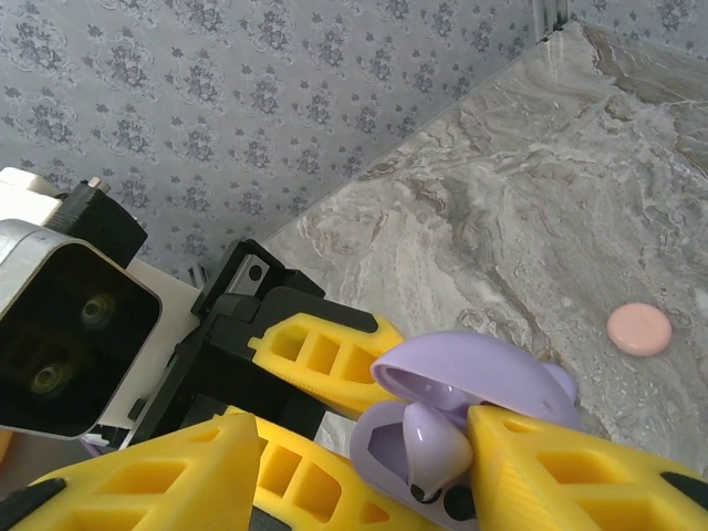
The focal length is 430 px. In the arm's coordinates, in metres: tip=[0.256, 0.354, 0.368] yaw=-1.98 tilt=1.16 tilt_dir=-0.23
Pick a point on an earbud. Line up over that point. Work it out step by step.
Earbud: pixel (438, 448)
Where the gripper would land: (381, 445)
Error right in the picture ≈ 0.017 m
Error up in the picture ≈ -0.006 m
Picture right, in the arm's axes = (cos(yaw), sin(yaw)) = (cos(-1.98), sin(-1.98)) = (-0.398, -0.917)
Picture up, in the arm's axes = (-sin(yaw), cos(yaw)) = (0.917, -0.398)
Move = error right × picture right + error up × picture up = 0.017 × (-0.398, -0.917) + (-0.006) × (0.917, -0.398) = (-0.012, -0.013) m
Goal = tip + move = (0.256, 0.354) + (-0.012, -0.013) = (0.244, 0.341) m
Distance to move = √((-0.012)² + (-0.013)²) = 0.018 m
Already lined up (within 0.02 m)? 0.018 < 0.02, so yes
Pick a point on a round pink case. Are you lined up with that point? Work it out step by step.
Round pink case: pixel (637, 329)
Where the gripper would land: (381, 445)
Error right in the picture ≈ 0.139 m
Error up in the picture ≈ 0.162 m
Picture right, in the arm's axes = (cos(yaw), sin(yaw)) = (cos(-1.98), sin(-1.98)) = (-0.398, -0.917)
Picture up, in the arm's axes = (-sin(yaw), cos(yaw)) = (0.917, -0.398)
Move = error right × picture right + error up × picture up = 0.139 × (-0.398, -0.917) + 0.162 × (0.917, -0.398) = (0.093, -0.192) m
Goal = tip + move = (0.256, 0.354) + (0.093, -0.192) = (0.349, 0.162) m
Distance to move = √(0.093² + (-0.192)²) = 0.213 m
Lined up (within 0.02 m)? 0.213 ≥ 0.02, so no
